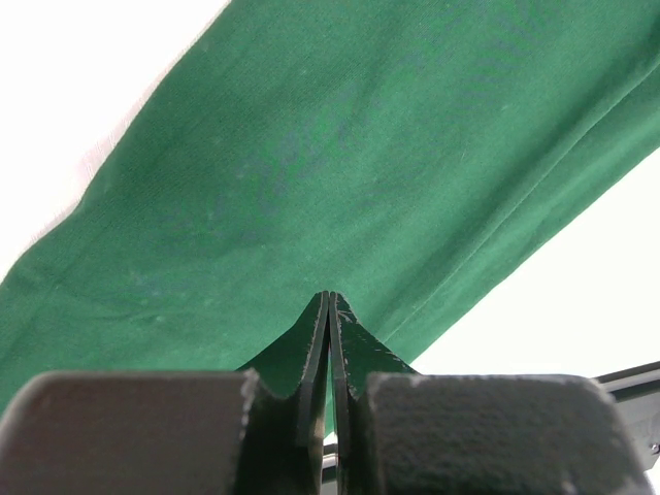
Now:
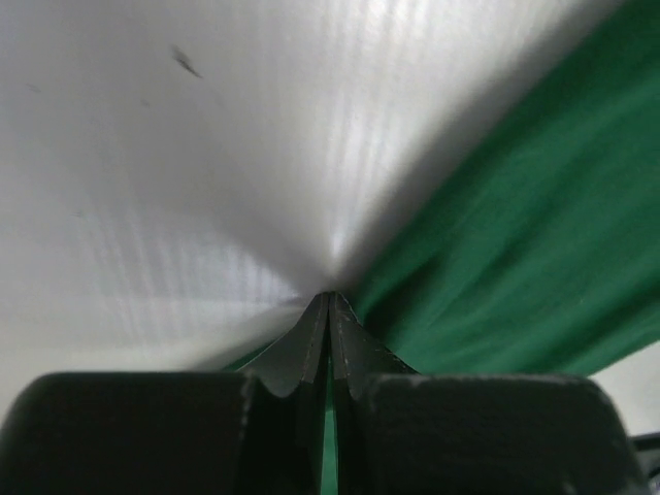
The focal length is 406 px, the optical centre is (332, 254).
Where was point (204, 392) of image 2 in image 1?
on the gripper
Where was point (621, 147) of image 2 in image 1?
out of view
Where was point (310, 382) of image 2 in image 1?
on the gripper
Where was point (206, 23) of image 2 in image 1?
out of view
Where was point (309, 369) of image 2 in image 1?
on the gripper
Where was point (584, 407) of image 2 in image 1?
on the gripper
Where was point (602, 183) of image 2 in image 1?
out of view
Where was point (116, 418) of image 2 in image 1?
on the gripper
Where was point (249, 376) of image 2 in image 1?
on the gripper
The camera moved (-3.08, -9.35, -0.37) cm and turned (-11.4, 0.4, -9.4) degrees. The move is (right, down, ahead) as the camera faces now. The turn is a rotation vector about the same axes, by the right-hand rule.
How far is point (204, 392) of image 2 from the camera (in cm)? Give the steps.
Match in image 1: it moves with the camera, so can't triangulate
Estimated depth: about 3.3 cm
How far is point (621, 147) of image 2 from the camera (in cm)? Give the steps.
Match in image 1: out of view, so can't triangulate
Estimated depth: about 12.0 cm
